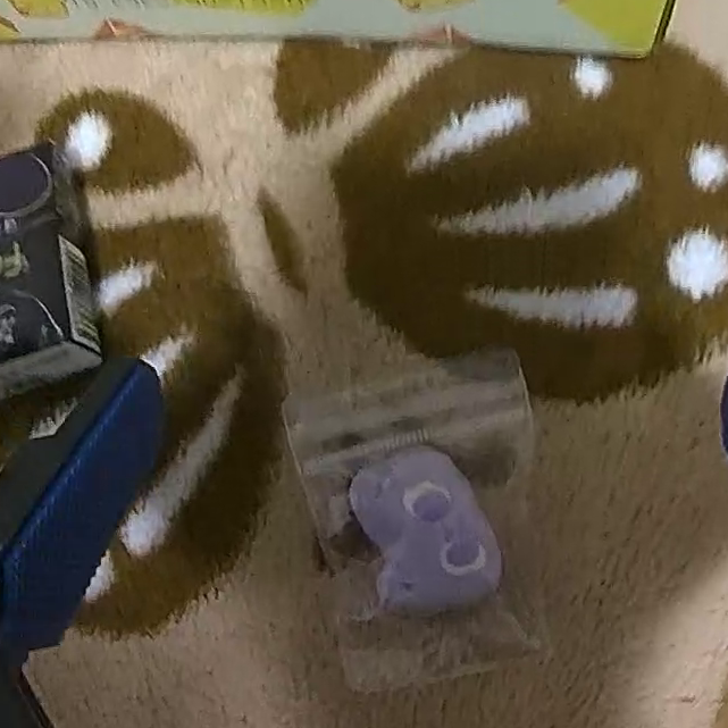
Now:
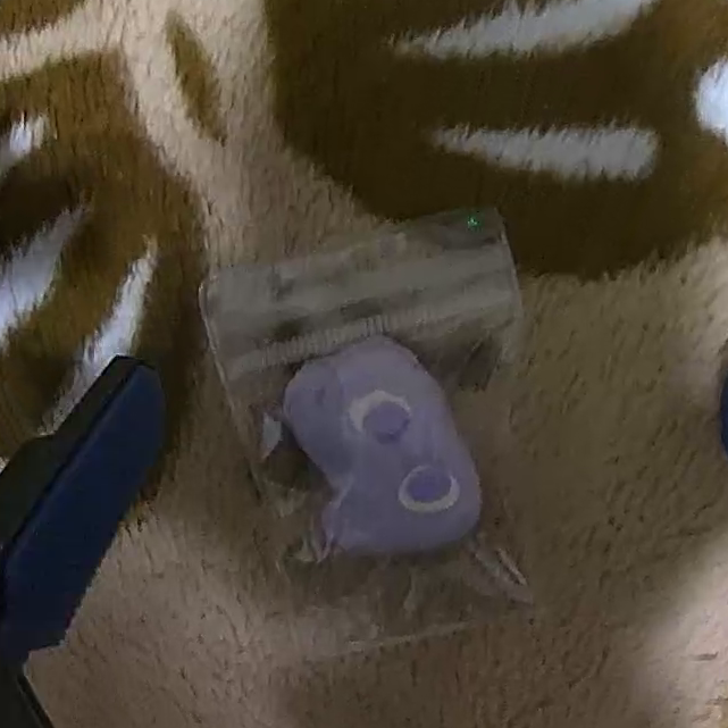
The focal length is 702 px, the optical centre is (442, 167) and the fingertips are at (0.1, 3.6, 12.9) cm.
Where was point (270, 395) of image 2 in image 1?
[337, 488]
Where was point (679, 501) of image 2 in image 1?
[657, 565]
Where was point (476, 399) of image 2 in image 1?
[497, 493]
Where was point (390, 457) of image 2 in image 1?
[433, 531]
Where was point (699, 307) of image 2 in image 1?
[668, 419]
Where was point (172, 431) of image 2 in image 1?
[249, 515]
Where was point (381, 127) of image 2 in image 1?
[427, 286]
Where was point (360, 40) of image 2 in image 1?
[410, 218]
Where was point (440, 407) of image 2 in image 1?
[470, 498]
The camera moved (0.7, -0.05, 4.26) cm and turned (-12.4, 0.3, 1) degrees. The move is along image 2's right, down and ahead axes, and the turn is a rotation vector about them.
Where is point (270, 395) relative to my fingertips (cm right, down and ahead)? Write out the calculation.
Same point in image 1: (337, 488)
Lens distortion: large, but it mostly cancels out here
With the camera's turn undone = (337, 488) rotated by (12.4, -0.3, -1) degrees = (345, 320)
Disparity in x = 345 − 270 = 75 px
Pixels from centre = 345 − 442 = -97 px
Depth = (focal length × move right − pixels from centre × move ahead) ÷ disparity = (702 × 0.7 − (-97) × 4.26) ÷ 75 = (491.4 − (-413.22)) ÷ 75 = 904.62 ÷ 75 = 12.1 cm
Right of the camera ≈ -3.2 cm
Down from the camera ≈ 4.2 cm
Offset = (right, down, depth) − fingertips = (-3.2, 4.2, 12.1) − (0.1, 3.6, 12.9) = (-3.3, 0.6, -0.8) cm
If I closed now, would that point be between the fingertips? maybe
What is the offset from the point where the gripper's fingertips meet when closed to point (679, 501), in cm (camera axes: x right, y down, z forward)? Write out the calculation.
Same point in image 1: (657, 565)
Lens distortion: too large to triangulate
Depth by eye ≈ 11.3 cm
Right of the camera ≈ 4.4 cm
Down from the camera ≈ 6.1 cm
Offset = (right, down, depth) − fingertips = (4.4, 6.1, 11.3) − (0.1, 3.6, 12.9) = (4.3, 2.5, -1.6) cm
If I closed now, would that point be between the fingertips? no
